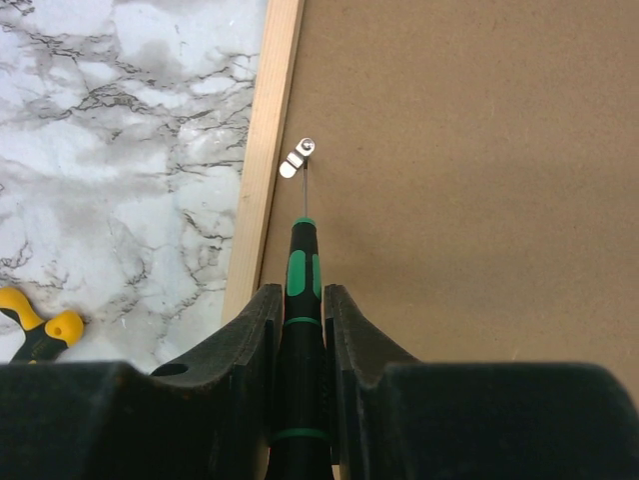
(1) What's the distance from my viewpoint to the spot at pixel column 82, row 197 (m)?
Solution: The camera is 0.23 m from the spot at pixel column 82, row 197.
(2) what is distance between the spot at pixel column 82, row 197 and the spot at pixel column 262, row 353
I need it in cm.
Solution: 20 cm
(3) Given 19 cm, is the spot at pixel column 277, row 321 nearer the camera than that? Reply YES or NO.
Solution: YES
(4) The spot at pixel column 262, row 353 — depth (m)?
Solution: It's about 0.08 m away.
